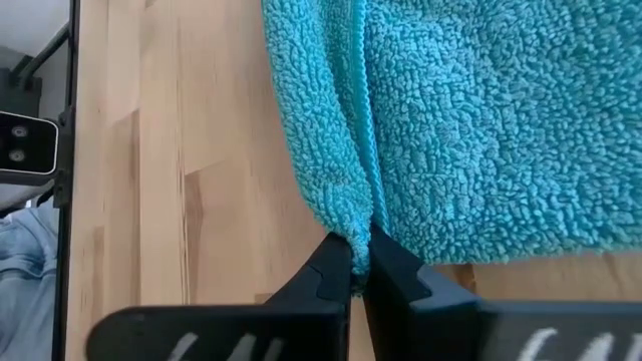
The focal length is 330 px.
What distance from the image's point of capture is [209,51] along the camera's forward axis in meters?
0.172

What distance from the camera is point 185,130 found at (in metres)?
0.175

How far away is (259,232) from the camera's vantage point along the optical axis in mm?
138

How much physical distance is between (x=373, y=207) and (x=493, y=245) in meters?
0.036

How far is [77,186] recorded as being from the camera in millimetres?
237

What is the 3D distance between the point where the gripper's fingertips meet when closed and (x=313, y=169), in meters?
0.027

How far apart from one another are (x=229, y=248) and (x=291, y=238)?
0.036 m

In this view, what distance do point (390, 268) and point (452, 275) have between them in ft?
0.110

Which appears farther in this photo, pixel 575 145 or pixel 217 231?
pixel 217 231

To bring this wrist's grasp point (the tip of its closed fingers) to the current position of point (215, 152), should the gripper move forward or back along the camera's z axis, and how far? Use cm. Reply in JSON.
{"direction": "forward", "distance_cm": 5.0}

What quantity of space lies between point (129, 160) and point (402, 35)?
0.177 meters

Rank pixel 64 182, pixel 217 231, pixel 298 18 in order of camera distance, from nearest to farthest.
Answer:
pixel 298 18 → pixel 217 231 → pixel 64 182

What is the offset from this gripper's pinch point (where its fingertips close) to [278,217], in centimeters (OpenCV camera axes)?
(-3.0, -0.4, 2.4)

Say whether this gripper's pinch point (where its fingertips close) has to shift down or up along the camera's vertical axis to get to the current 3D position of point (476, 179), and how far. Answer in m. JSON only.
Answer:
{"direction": "up", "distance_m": 0.019}

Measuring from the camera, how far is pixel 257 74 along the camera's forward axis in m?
0.150

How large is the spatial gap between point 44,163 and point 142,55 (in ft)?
0.359

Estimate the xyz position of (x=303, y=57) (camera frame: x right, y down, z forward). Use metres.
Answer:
(-0.008, -0.043, 0.112)

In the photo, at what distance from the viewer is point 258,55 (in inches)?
5.96

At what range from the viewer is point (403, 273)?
0.071 meters

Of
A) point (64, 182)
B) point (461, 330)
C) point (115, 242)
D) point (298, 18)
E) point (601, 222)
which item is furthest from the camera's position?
point (64, 182)

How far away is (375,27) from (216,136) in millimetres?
91

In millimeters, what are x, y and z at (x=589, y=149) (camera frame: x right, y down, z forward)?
(68, -8, 84)

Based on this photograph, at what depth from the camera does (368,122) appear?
109 mm

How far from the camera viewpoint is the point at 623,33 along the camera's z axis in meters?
0.082

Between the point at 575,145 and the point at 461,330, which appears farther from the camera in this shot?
the point at 575,145

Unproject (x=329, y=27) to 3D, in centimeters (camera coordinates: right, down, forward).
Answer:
(0.1, -5.7, 11.9)
